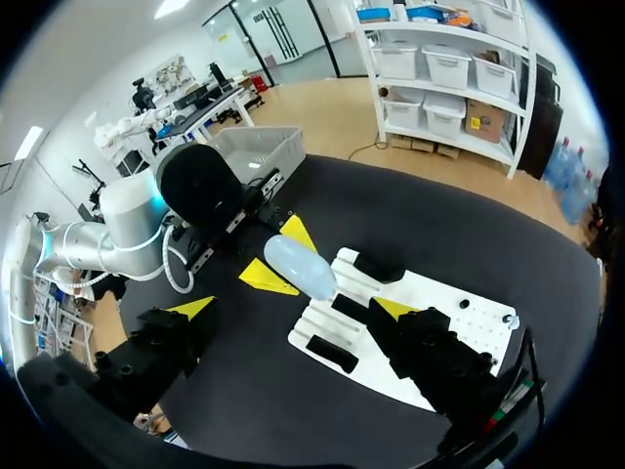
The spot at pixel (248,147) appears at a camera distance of 58.4 cm.
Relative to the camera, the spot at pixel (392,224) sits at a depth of 30.1 cm.
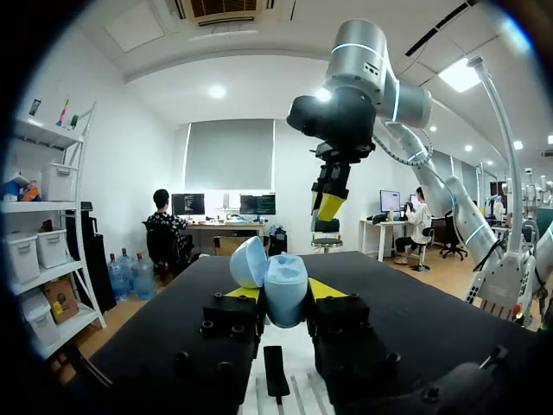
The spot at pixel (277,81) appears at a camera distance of 181.2 cm.
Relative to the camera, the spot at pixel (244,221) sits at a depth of 230.4 cm.
